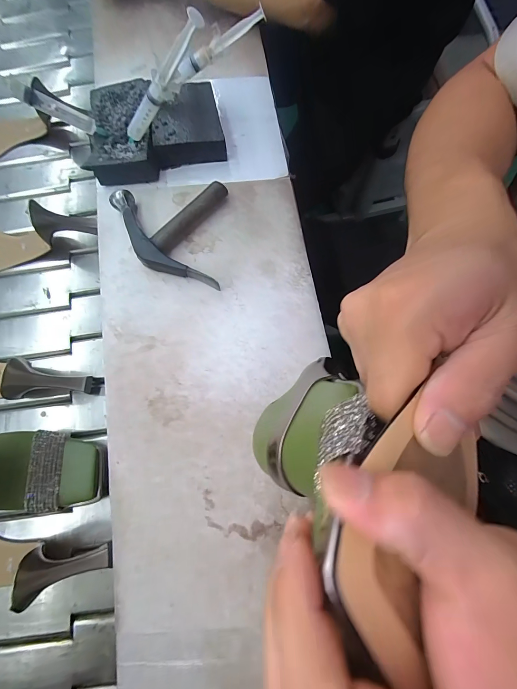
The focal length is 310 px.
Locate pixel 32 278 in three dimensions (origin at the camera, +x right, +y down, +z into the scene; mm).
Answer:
(-322, -94, 439)

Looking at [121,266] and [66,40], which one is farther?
[66,40]

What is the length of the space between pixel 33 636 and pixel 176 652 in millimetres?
188

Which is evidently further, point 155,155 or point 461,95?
point 155,155

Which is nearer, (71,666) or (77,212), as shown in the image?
(71,666)

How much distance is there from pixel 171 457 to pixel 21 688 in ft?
0.957

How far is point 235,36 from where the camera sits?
337mm

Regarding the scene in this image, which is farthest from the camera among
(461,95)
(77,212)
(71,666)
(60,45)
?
(60,45)

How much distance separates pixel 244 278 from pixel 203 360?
10.8 centimetres

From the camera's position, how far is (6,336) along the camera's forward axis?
0.421 meters

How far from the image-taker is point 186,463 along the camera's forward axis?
320mm

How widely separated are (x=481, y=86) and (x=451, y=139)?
0.064 m

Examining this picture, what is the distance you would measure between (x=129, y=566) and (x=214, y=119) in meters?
0.507

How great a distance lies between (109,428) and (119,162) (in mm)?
313

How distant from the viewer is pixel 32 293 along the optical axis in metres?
0.433

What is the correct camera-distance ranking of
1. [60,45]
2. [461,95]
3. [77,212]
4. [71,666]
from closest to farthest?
[461,95], [71,666], [77,212], [60,45]

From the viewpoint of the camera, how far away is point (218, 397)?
1.096 ft

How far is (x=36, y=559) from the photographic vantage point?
12.22 inches

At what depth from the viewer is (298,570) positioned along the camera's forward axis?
97 mm

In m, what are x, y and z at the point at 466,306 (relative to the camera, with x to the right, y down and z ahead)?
(0.084, -0.015, 0.124)

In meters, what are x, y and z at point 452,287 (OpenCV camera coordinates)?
(0.080, -0.023, 0.126)

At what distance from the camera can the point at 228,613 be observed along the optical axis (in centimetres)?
28.5

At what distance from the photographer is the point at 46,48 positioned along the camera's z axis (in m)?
0.554
